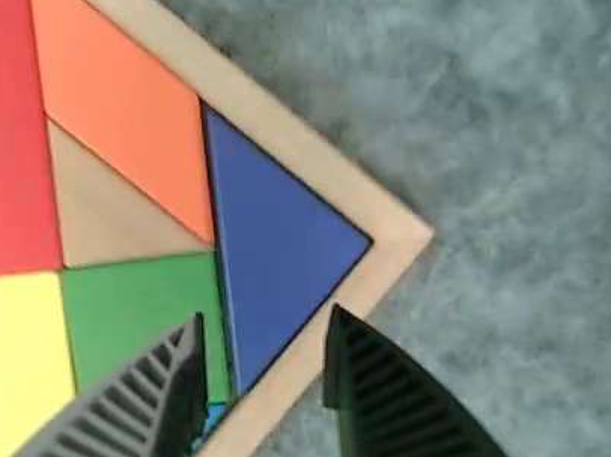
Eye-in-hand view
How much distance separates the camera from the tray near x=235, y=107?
About 0.144 m.
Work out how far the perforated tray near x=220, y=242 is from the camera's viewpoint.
This image doesn't seem to have a perforated tray in it.
